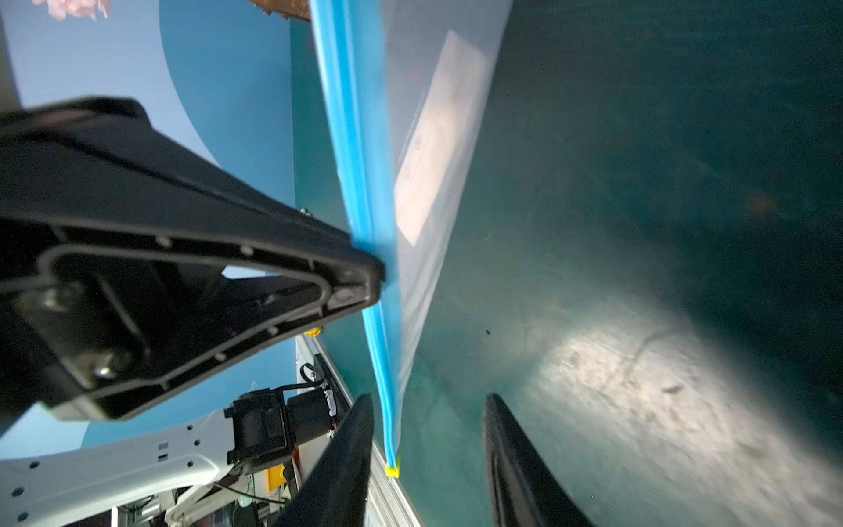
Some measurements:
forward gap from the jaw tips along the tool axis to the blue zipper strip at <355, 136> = 0.7 centimetres
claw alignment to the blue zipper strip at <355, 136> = left 1.5 centimetres, up 7.9 centimetres
